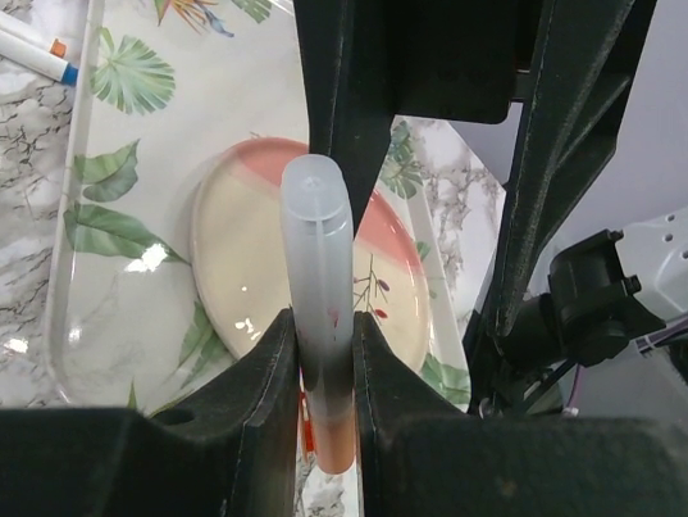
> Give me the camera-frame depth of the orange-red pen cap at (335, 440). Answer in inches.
6.0 in
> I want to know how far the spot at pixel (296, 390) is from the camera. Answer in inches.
4.4 in
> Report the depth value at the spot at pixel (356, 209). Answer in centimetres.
14.9 cm
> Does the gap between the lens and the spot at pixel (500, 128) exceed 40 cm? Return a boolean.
true
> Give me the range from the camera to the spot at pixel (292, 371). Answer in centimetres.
10.7 cm
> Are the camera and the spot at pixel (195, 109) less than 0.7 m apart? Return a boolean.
true
